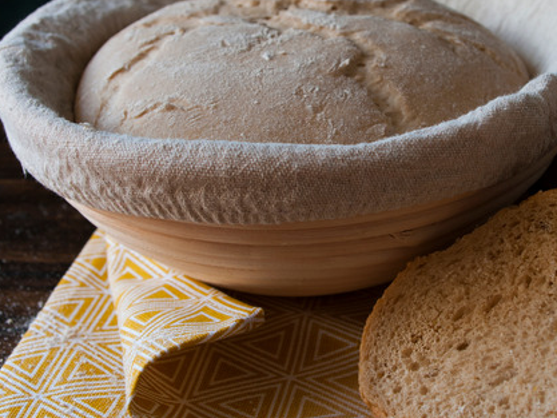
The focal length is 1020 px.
- estimated depth of the flour dusted dough at (295, 67): 39.5 centimeters.
